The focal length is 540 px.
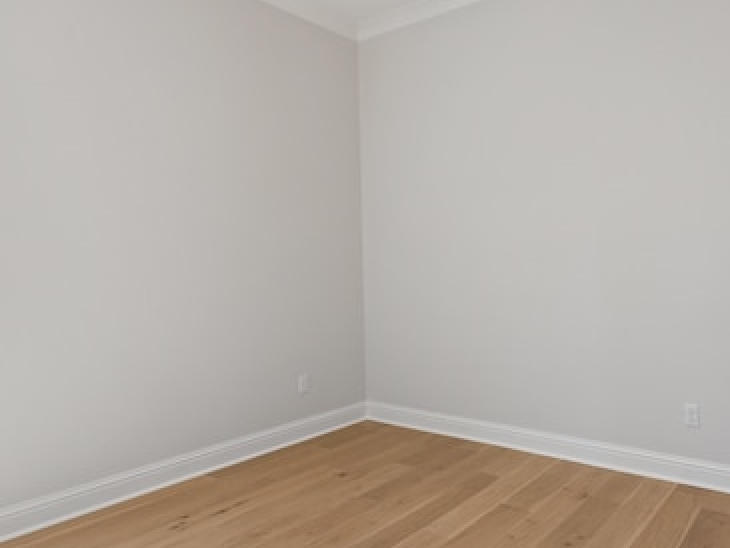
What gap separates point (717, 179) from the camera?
2.52 meters

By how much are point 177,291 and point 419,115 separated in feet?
6.59

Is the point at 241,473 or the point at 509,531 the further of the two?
the point at 241,473

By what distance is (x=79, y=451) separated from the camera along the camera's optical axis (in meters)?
2.86

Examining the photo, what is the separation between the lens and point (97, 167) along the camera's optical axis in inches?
116

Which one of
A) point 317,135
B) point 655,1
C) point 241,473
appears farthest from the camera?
point 317,135

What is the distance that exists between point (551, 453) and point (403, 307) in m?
1.47

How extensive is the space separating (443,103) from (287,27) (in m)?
1.16

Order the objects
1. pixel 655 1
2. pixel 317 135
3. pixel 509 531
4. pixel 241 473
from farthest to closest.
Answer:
pixel 317 135 → pixel 241 473 → pixel 655 1 → pixel 509 531

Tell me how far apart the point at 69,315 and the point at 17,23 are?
134 centimetres

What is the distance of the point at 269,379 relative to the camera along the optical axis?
3.62 m

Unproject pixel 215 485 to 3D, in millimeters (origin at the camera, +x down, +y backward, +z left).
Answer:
(1159, -3091, 789)

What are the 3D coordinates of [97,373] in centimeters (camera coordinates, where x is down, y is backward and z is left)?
(50, -293, 130)

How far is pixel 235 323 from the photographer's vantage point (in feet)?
11.4

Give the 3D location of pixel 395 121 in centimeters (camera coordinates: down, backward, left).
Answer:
(-113, -404, -25)

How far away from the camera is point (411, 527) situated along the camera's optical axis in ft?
7.90

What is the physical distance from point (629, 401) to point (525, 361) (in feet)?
2.25

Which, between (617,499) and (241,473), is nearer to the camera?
(617,499)

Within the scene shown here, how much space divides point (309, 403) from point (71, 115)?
2.18 metres

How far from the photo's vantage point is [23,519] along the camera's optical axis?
8.77ft

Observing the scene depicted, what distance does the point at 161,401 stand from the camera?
3144 millimetres

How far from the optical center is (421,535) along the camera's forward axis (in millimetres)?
2326
